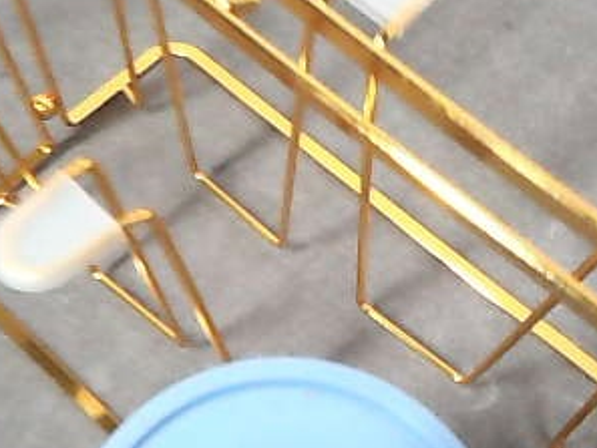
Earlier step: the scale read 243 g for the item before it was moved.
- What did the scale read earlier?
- The scale read 243 g.
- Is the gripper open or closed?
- Can't tell; no gripper is clearly visible
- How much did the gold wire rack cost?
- I can't tell the rack's price from the photo.
- Judging from the image, how far is pixel (453, 63) from the prong located at (63, 232), in mm?
- 224 millimeters.
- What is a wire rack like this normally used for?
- Holding or organizing items
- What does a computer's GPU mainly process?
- Graphics and parallel computations
